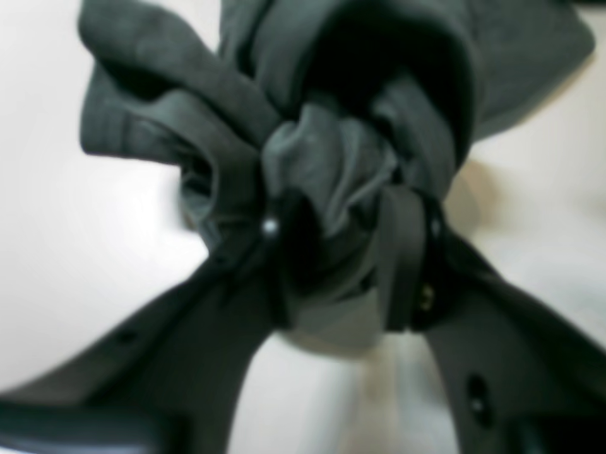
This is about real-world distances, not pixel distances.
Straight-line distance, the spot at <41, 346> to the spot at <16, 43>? 19.3 centimeters.
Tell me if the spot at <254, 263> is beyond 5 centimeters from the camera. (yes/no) Yes.
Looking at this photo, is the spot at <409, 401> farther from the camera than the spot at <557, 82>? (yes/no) No.
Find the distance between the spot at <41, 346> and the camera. 16.2 centimeters.
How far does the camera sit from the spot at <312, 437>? 13.8 centimeters.
